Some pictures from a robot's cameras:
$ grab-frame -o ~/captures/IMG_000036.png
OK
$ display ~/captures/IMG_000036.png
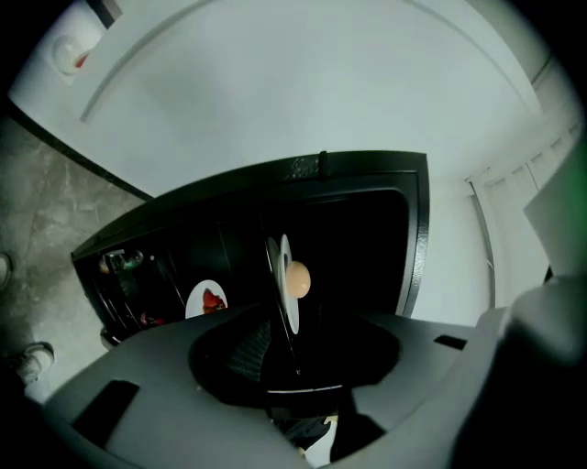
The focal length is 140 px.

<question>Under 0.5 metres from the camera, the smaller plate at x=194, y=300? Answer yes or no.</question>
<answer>yes</answer>
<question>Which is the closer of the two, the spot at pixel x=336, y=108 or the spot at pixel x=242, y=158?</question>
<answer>the spot at pixel x=336, y=108</answer>
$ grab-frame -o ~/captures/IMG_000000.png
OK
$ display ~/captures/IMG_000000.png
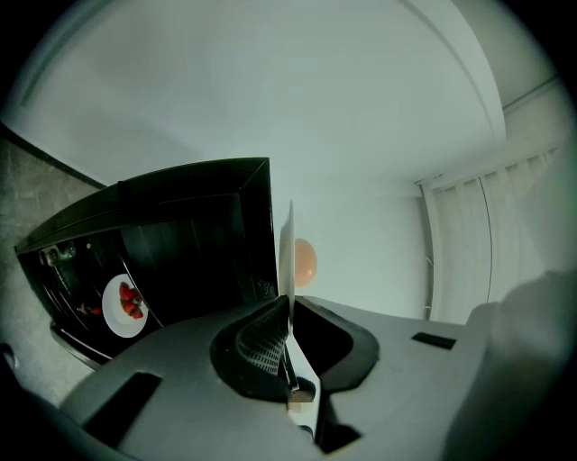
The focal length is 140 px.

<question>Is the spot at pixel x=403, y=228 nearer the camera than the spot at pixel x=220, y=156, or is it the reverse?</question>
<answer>the spot at pixel x=220, y=156</answer>
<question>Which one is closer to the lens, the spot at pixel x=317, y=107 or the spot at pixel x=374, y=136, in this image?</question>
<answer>the spot at pixel x=317, y=107</answer>
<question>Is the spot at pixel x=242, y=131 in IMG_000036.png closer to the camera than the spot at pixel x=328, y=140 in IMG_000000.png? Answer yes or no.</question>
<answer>yes</answer>
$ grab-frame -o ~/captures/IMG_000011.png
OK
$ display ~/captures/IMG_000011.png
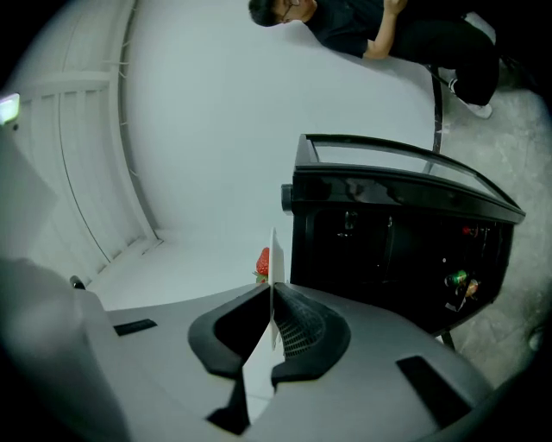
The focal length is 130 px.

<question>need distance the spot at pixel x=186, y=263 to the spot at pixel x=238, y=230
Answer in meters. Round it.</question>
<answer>0.56 metres</answer>
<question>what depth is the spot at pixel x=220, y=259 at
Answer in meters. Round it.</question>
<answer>1.03 metres</answer>
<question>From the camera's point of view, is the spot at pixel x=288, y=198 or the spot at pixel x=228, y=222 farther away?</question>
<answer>the spot at pixel x=228, y=222</answer>
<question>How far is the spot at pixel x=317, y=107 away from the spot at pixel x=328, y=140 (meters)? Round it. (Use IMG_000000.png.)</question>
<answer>0.20 metres</answer>
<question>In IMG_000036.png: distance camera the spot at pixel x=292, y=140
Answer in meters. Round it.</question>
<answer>0.49 metres</answer>
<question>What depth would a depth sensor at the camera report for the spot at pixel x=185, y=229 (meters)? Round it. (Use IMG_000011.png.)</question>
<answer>1.14 metres</answer>
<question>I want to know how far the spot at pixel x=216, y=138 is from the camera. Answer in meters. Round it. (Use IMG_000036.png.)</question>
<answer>0.42 metres</answer>
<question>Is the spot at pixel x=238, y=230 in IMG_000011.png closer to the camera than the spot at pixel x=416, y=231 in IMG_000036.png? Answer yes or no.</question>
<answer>no</answer>
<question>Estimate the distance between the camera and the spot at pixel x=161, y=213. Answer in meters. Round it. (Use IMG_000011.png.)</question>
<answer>1.10 metres</answer>
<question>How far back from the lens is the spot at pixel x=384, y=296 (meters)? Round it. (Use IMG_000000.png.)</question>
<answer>0.95 metres</answer>
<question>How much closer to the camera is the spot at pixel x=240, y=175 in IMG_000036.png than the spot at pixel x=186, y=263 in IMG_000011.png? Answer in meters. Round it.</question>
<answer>0.87 metres</answer>
